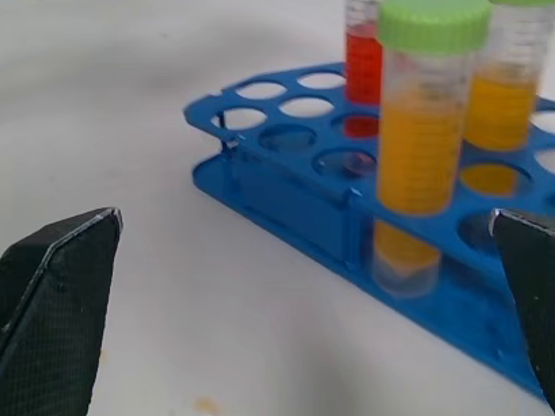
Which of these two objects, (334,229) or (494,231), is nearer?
(494,231)

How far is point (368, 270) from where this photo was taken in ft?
0.757

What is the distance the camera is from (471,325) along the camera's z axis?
204mm

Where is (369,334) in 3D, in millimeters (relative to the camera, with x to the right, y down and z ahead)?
(36, 49, 212)

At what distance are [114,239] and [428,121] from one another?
0.392 feet

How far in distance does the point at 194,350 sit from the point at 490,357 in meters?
0.109

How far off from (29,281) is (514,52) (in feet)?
0.658

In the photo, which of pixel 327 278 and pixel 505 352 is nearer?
pixel 505 352

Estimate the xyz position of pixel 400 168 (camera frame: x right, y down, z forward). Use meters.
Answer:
(0.043, -0.014, 0.189)

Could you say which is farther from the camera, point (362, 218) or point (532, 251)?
point (362, 218)

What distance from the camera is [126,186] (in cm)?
30.1

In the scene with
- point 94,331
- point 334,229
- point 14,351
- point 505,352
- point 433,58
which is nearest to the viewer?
point 14,351

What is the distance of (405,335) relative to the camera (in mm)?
210

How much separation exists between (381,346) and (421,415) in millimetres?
31

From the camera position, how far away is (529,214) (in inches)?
3.67

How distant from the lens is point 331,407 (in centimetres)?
18.5

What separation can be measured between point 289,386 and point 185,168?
16.1 cm

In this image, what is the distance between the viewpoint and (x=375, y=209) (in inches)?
7.98

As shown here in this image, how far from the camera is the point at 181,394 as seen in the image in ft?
0.627

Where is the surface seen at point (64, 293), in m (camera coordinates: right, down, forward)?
(-0.029, 0.012, 0.072)

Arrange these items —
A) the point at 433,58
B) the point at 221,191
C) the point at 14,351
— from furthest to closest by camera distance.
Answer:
1. the point at 221,191
2. the point at 433,58
3. the point at 14,351

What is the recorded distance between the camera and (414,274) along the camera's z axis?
0.213 metres

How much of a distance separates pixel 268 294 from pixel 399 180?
0.077 m
